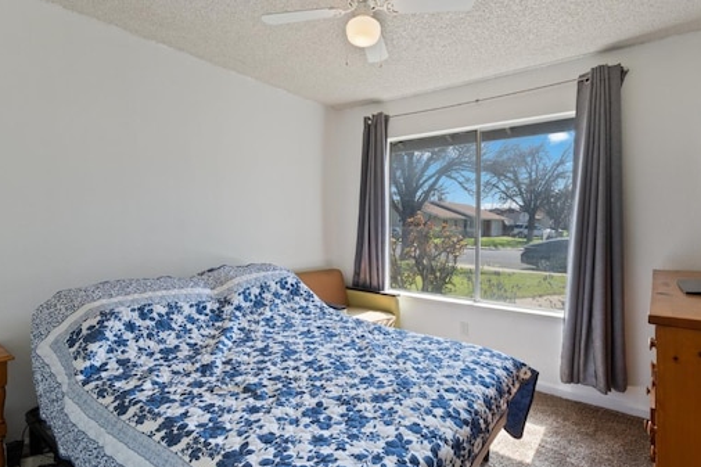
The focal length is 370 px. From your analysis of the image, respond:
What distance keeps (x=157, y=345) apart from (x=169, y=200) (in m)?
1.21

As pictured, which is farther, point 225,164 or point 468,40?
point 225,164

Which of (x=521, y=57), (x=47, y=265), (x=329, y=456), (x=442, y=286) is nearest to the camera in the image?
(x=329, y=456)

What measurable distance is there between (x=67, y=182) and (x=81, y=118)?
41 cm

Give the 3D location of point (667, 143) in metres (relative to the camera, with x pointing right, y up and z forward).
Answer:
(2.13, 0.61, 2.38)

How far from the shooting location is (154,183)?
105 inches

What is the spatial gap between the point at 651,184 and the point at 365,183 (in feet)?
7.63

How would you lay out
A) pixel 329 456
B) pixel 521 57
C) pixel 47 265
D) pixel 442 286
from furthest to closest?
pixel 442 286 > pixel 521 57 > pixel 47 265 > pixel 329 456

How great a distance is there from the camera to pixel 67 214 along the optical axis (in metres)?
2.28

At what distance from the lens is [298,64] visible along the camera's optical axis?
2906 millimetres

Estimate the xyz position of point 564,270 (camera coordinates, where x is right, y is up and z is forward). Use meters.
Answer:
(1.73, -0.30, 2.89)

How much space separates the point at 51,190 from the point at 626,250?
3757 millimetres

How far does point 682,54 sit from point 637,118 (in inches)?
17.2

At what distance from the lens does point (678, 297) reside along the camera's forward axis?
126cm

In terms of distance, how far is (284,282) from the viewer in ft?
9.08

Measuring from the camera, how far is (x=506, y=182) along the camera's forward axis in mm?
3149

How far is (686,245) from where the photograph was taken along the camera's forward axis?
2.33 metres

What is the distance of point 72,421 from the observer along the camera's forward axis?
155 cm

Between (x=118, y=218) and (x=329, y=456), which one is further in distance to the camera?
(x=118, y=218)

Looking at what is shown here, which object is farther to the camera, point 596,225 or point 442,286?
point 442,286

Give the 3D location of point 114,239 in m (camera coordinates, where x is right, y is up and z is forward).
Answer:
(-1.56, -0.03, 2.47)

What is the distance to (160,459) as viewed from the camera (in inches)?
45.7

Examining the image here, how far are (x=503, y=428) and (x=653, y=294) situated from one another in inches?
45.0
